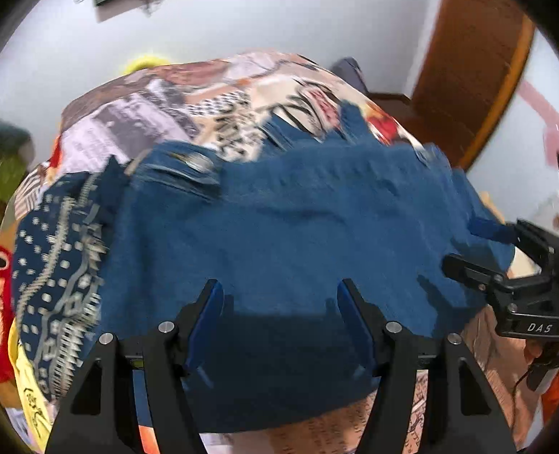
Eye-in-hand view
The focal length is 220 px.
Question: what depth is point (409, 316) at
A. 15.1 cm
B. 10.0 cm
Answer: A. 15.1 cm

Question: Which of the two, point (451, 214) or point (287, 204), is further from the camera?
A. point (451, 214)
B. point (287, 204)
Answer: A. point (451, 214)

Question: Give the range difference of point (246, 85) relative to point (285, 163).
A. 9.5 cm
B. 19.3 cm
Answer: B. 19.3 cm

